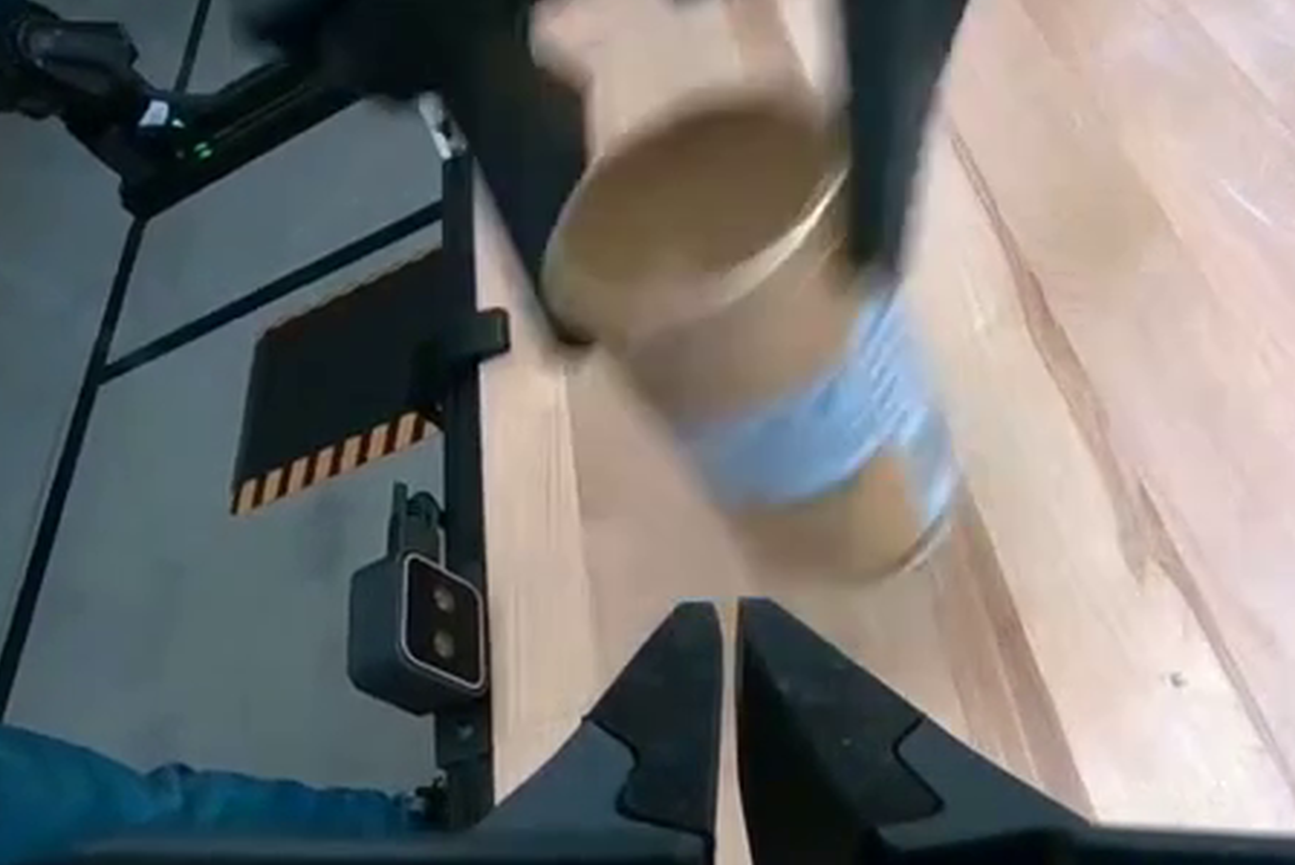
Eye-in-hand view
| the tan-filled jar at (700, 276) aperture needed | 4.9 cm |
| sensor-to-tan-filled jar at (700, 276) distance | 16.8 cm |
| length (the tan-filled jar at (700, 276)) | 10.8 cm |
